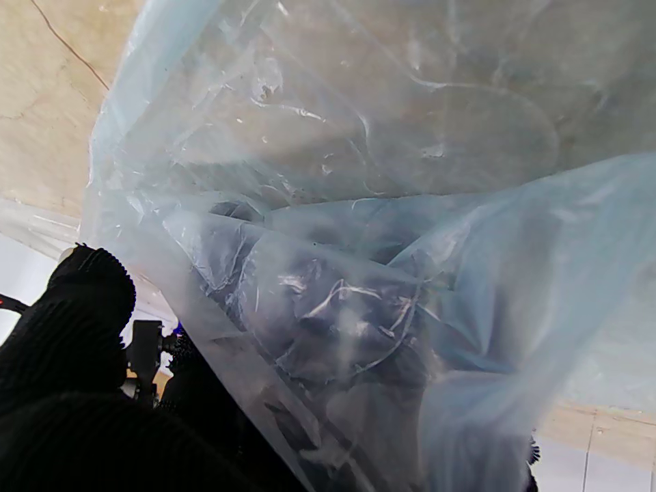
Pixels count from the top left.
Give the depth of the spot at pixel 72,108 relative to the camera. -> 13.7cm
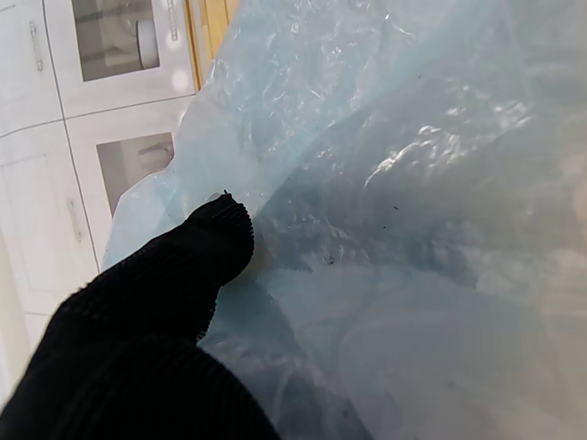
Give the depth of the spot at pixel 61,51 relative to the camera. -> 46.6cm
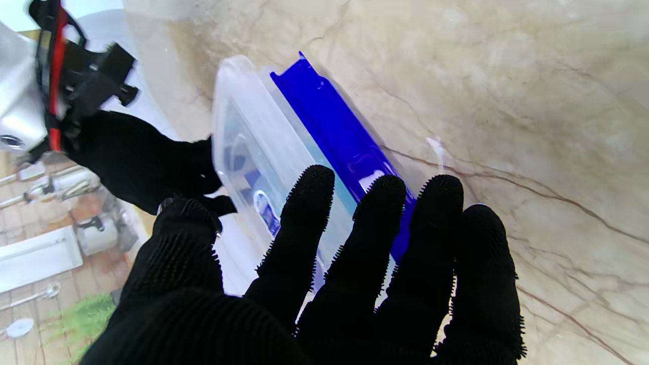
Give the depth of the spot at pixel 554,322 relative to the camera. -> 14.7cm
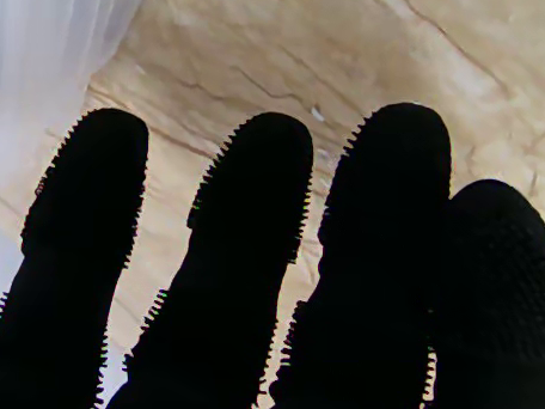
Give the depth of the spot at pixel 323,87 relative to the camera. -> 19.8cm
